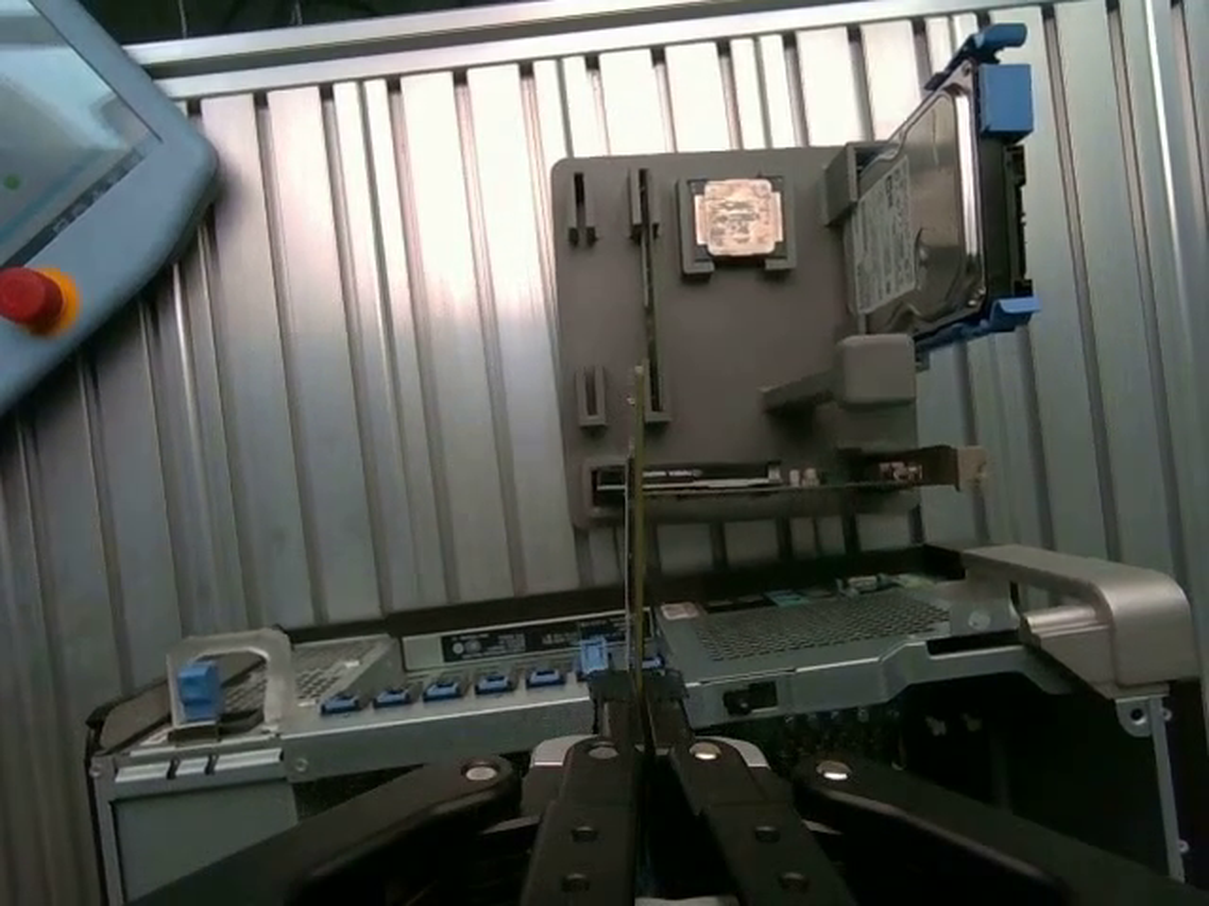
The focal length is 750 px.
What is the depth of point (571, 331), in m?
0.434
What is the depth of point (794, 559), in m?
0.441
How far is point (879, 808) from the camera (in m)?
0.091
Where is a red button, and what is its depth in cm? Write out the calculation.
Position in the image: (31, 297)
Opposite edges: (33, 270), (33, 329)
Apparent span = 329 − 270 = 59 px
Real span ≈ 3.0 cm
Depth = focal length × real span / apparent span = 750 × 3.0 / 59 = 38.1 cm
